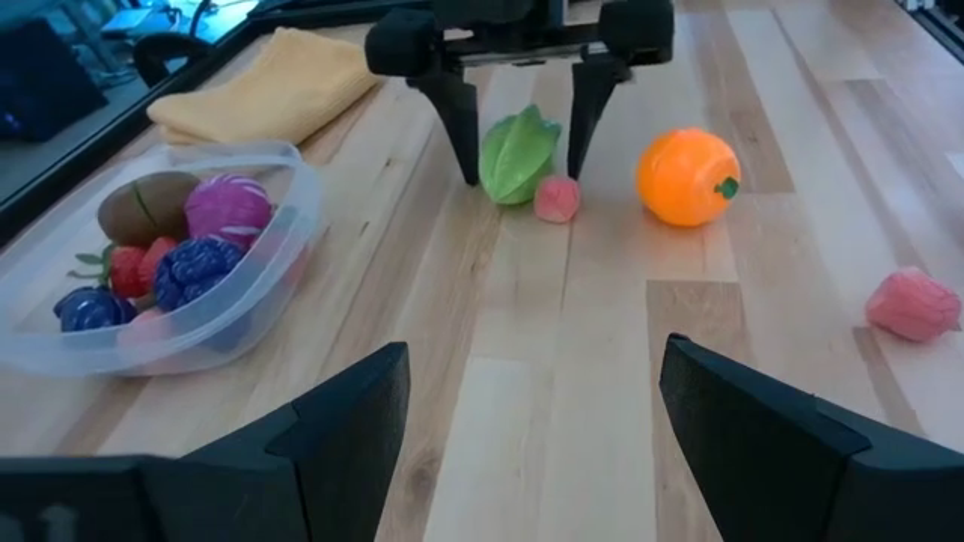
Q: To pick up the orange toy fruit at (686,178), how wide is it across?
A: roughly 55 mm
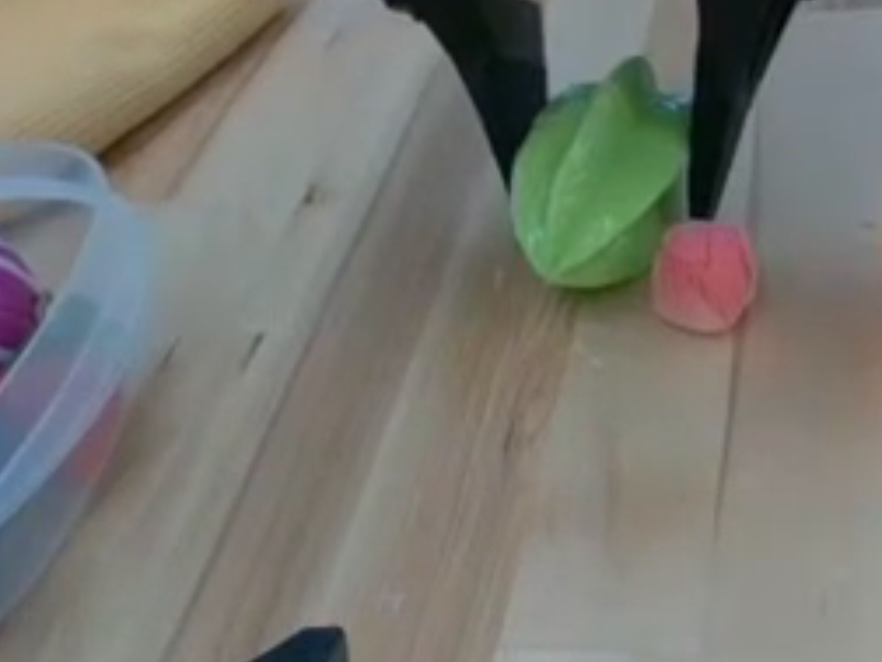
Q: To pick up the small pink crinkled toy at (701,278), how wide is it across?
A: roughly 27 mm
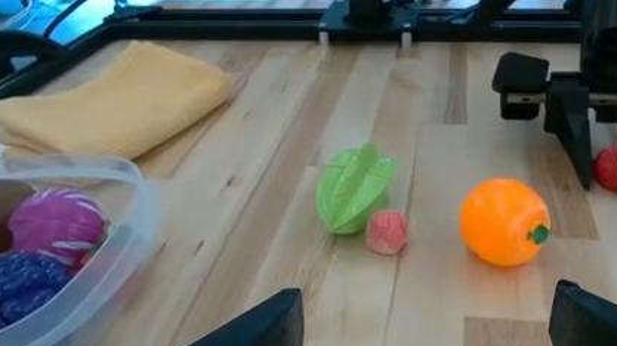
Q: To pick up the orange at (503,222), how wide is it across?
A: roughly 55 mm
